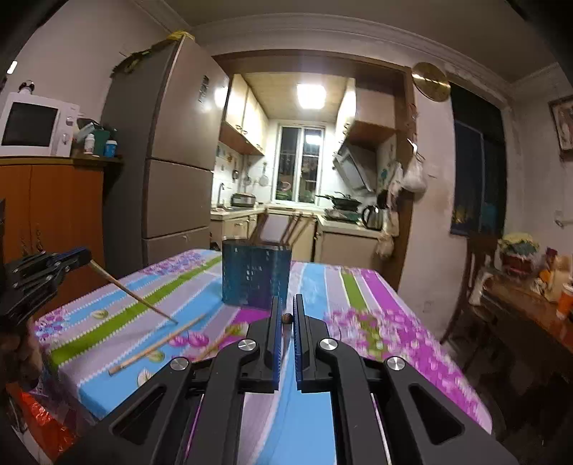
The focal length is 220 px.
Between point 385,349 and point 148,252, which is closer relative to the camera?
point 385,349

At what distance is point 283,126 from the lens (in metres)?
3.37

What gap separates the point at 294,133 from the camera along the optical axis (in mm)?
3395

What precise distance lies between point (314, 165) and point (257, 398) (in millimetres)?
3650

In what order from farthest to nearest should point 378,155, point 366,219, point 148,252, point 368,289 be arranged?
point 378,155 → point 366,219 → point 148,252 → point 368,289

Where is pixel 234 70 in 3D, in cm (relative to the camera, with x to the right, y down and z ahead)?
(-43.6, -147.6, 141.8)

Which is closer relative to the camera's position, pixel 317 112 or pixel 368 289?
pixel 368 289

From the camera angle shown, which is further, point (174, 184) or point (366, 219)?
point (366, 219)

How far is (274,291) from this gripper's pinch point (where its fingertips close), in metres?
0.32

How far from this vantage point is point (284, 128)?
3.39 m

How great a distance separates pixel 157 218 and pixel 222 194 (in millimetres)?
2085

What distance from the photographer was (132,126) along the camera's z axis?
0.76 metres

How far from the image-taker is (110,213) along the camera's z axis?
85.2 cm

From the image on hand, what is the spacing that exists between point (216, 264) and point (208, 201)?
27.59 inches

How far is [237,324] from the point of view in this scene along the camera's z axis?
0.38m

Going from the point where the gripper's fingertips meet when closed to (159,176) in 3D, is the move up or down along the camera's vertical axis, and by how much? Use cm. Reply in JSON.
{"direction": "up", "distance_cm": 33.3}

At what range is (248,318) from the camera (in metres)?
0.41

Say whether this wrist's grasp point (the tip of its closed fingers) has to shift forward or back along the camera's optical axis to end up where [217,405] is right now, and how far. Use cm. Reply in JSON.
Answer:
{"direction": "back", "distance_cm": 8.5}

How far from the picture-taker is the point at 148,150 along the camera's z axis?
29.46 inches

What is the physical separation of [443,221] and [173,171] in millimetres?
1698

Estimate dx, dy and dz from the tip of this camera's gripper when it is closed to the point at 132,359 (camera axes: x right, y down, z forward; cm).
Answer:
(-22.3, 13.2, 10.1)

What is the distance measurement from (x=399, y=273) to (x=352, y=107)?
4.627ft

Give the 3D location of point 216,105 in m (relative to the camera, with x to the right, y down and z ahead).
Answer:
(-0.420, -0.842, 1.105)

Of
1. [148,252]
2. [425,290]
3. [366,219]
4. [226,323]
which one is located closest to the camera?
[226,323]

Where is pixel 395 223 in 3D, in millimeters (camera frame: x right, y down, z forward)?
(759, -139, 1383)

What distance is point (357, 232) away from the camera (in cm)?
162.7

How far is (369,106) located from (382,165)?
0.65m
